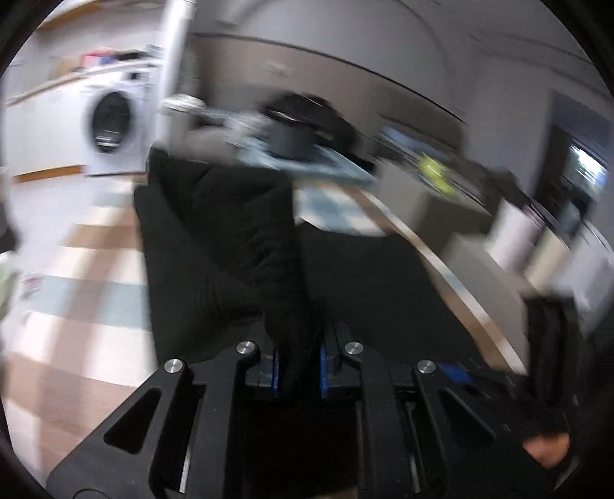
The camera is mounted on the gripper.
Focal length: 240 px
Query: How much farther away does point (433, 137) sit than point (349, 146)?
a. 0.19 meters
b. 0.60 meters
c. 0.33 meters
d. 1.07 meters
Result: d. 1.07 meters
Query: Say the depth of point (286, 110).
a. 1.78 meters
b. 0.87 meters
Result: a. 1.78 meters
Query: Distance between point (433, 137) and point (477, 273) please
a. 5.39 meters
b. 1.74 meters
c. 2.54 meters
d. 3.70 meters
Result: d. 3.70 meters
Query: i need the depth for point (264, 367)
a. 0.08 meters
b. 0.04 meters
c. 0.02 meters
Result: a. 0.08 meters
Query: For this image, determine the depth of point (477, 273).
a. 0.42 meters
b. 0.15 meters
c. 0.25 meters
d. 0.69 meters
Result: a. 0.42 meters
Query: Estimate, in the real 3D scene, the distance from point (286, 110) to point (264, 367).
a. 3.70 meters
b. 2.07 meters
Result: b. 2.07 meters
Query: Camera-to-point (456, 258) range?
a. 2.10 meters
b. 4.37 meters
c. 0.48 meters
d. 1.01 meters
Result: c. 0.48 meters
